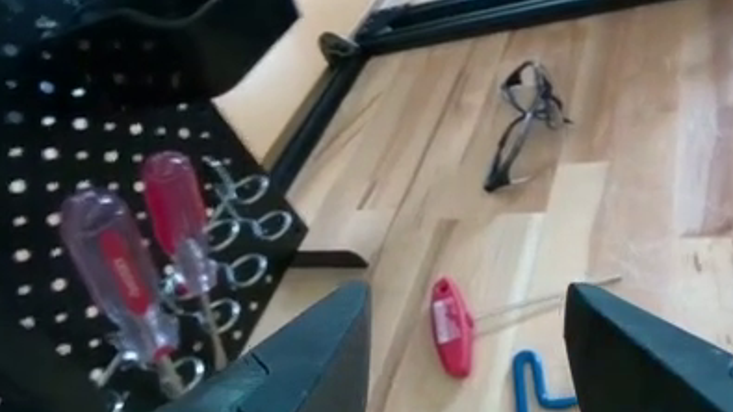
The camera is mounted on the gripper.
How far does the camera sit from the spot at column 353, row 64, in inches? 29.0
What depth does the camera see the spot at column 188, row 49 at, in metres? 0.290
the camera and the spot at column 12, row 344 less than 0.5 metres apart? yes
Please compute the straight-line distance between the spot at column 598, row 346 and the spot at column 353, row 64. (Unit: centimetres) 67.9
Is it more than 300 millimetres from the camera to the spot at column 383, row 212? yes
